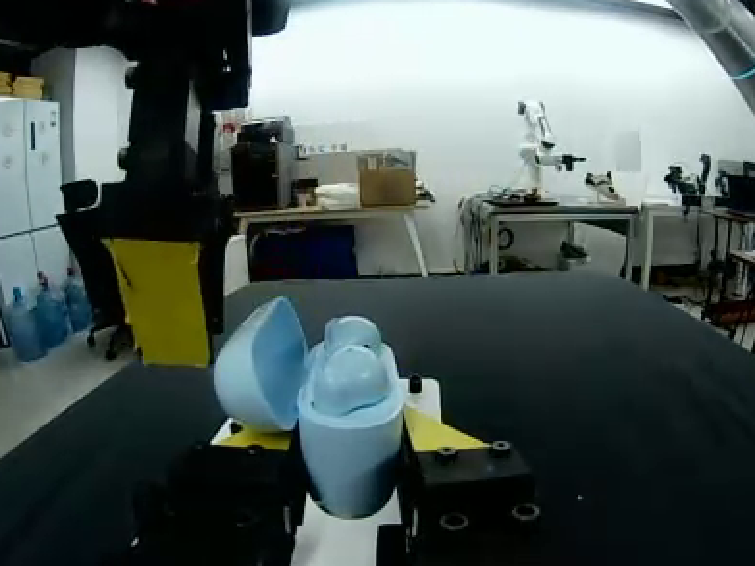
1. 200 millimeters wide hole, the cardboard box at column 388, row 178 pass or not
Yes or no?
No
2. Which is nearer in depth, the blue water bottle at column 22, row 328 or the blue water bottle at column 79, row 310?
The blue water bottle at column 22, row 328
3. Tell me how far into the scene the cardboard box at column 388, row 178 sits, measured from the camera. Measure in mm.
Roughly 2460 millimeters
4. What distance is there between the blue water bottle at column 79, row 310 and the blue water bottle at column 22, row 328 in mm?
Roughly 569 millimeters
